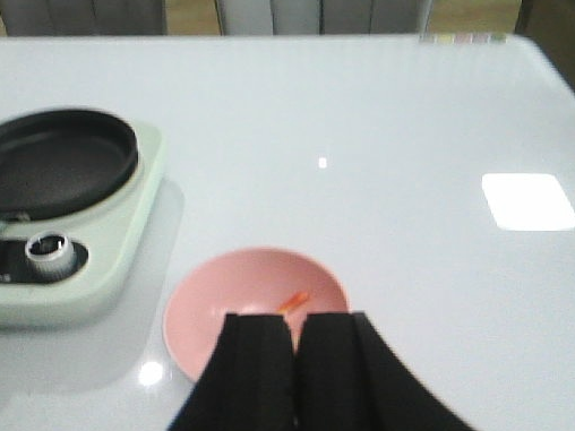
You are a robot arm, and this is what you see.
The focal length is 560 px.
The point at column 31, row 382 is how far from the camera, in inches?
The camera is 16.9 in from the point at column 31, row 382.
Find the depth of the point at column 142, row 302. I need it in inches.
Looks like 19.1 in.
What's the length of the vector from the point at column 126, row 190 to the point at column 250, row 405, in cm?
Around 44.9 cm, point to point.
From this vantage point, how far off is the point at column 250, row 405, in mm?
83 mm or so.
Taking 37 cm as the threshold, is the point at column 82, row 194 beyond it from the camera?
yes
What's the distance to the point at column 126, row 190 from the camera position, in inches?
The camera is 19.9 in from the point at column 126, row 190.
